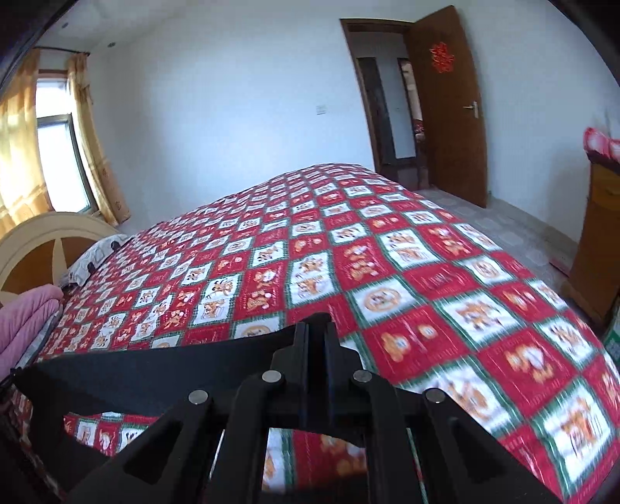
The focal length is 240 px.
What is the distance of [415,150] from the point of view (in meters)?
3.554

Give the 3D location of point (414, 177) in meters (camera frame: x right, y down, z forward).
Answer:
(1.550, -1.356, 3.214)

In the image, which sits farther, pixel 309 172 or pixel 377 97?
pixel 377 97

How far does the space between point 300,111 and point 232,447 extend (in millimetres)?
2371

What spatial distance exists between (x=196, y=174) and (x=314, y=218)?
191.1cm

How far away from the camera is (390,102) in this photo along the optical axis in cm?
308.2

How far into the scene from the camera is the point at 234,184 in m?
2.134

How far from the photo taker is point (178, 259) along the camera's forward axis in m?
0.704

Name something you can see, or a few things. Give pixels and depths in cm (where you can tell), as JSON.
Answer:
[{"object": "wooden cabinet", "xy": [597, 240]}, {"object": "brown door", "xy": [450, 101], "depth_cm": 158.9}, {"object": "pants", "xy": [155, 372], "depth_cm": 19.3}]

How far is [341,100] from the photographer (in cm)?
186.9

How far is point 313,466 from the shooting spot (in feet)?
0.487

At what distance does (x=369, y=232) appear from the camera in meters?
0.519

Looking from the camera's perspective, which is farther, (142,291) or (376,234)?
(142,291)

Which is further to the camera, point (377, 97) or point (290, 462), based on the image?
point (377, 97)

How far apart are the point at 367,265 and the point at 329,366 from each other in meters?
0.347

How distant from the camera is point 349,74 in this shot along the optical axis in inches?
67.68

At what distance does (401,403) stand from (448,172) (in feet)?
9.043

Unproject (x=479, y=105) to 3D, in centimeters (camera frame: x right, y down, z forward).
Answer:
(141.2, -136.4, 127.5)
